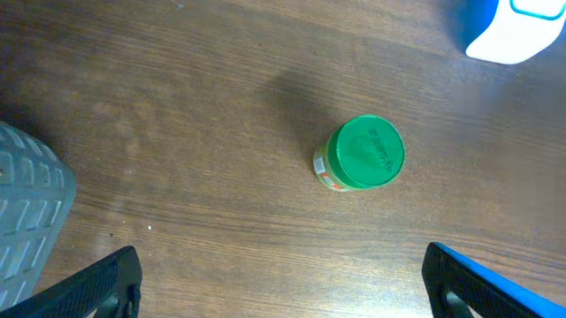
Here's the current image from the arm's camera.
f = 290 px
the grey basket at (38, 184) ahead of fingertips along the gripper's axis: 11.0 centimetres.
the grey basket at (38, 184) side relative to gripper (left/right): Left.
